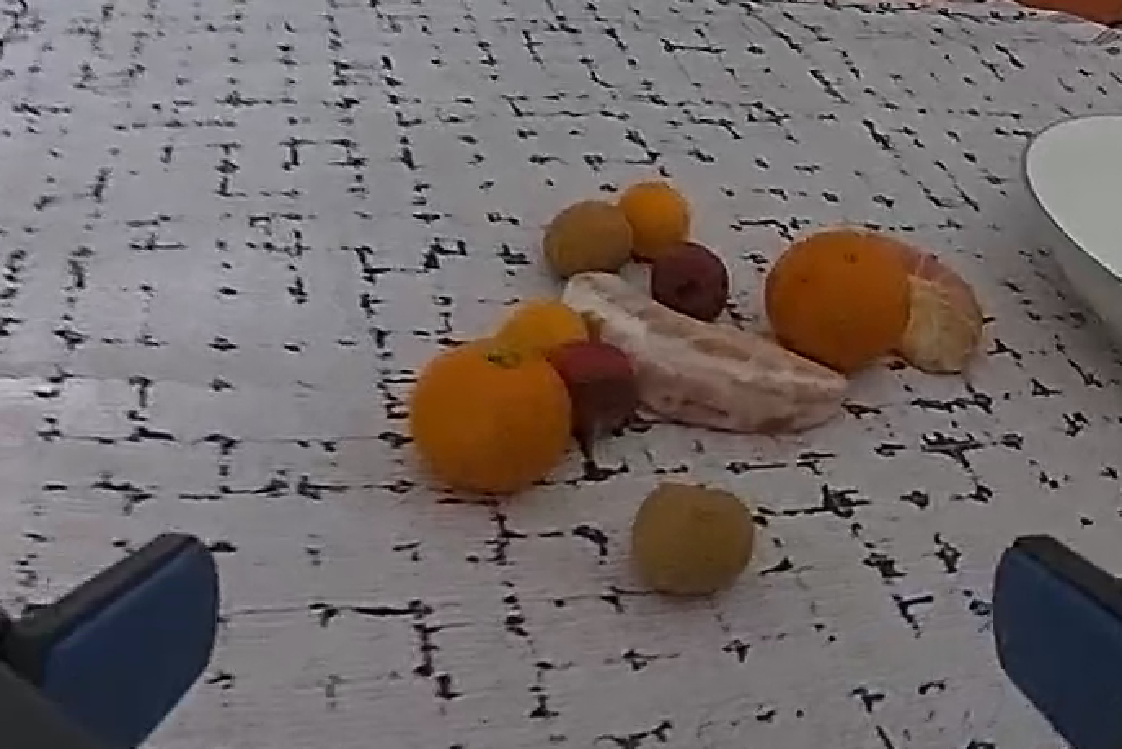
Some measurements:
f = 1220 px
In the camera image, is it false that the small yellow-brown fruit located at (x=692, y=536) isn't on the whole orange located at (x=488, y=418)'s right?
Answer:
yes
With fake shallow focus locked on the nearest part of the scene, which of the little orange fruit located at (x=651, y=217) or the small yellow-brown fruit located at (x=692, y=536) would look crisper?
Answer:
the small yellow-brown fruit
Which should a helper touch first if told to work through the objects from right to left in this photo, the peeled citrus wedge or the whole orange located at (x=488, y=418)?
Answer:
the peeled citrus wedge
If the photo were flipped upside down, which of the little orange fruit located at (x=651, y=217) or the peeled citrus wedge would end up nearer the top edge?
Answer:
the peeled citrus wedge
